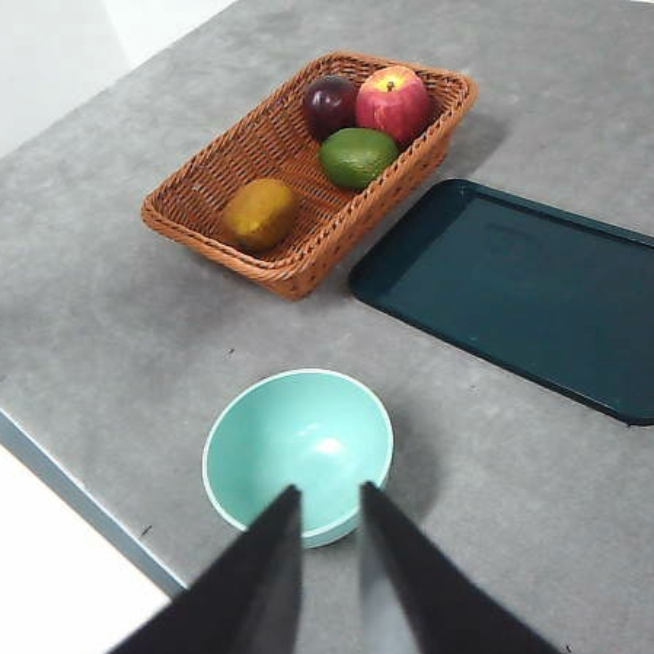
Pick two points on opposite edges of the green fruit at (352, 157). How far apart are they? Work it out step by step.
True span ≈ 6.1 cm
Opposite edges: (329, 179), (380, 131)
Span in the image = sqrt((380 - 329)^2 + (179 - 131)^2) = 70 px
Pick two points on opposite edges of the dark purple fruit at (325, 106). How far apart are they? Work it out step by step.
True span ≈ 4.9 cm
Opposite edges: (306, 113), (354, 97)
Span in the image = sqrt((354 - 306)^2 + (113 - 97)^2) = 51 px
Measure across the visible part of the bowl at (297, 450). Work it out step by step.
True span ≈ 11.6 cm
Opposite edges: (210, 430), (388, 478)
Span in the image = sqrt((388 - 210)^2 + (478 - 430)^2) = 184 px
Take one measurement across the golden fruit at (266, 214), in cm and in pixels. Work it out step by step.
True span ≈ 5.9 cm
Opposite edges: (228, 202), (292, 223)
Span in the image = sqrt((292 - 228)^2 + (223 - 202)^2) = 67 px
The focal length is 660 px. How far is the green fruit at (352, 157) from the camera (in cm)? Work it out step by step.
Depth = focal length * true span / span in the image = 660 * 6.1 / 70 = 57.5 cm
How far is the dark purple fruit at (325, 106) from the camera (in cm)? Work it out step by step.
Depth = focal length * true span / span in the image = 660 * 4.9 / 51 = 63.4 cm
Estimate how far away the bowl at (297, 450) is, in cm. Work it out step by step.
Depth = focal length * true span / span in the image = 660 * 11.6 / 184 = 41.6 cm
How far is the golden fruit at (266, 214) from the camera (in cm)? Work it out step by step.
Depth = focal length * true span / span in the image = 660 * 5.9 / 67 = 58.1 cm
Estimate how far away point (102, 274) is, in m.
0.632
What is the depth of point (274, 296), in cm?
56.7
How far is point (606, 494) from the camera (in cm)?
40.2
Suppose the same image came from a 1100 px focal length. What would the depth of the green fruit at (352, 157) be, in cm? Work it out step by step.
Depth = focal length * true span / span in the image = 1100 * 6.1 / 70 = 95.9 cm
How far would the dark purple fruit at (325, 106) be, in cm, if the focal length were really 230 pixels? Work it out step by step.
Depth = focal length * true span / span in the image = 230 * 4.9 / 51 = 22.1 cm
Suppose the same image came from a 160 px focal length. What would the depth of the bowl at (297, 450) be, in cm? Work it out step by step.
Depth = focal length * true span / span in the image = 160 * 11.6 / 184 = 10.1 cm
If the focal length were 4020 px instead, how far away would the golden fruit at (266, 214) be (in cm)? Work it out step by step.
Depth = focal length * true span / span in the image = 4020 * 5.9 / 67 = 354.0 cm
